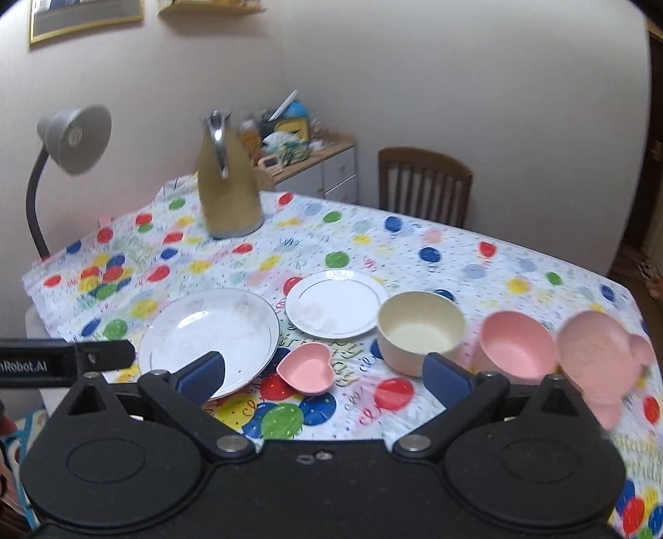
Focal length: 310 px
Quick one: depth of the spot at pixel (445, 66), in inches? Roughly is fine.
about 36 in
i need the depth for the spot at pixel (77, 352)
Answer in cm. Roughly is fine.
about 13 cm
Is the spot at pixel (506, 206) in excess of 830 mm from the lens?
yes
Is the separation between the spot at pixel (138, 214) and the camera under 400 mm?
no
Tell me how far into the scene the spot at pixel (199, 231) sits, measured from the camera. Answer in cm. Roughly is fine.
about 69 cm
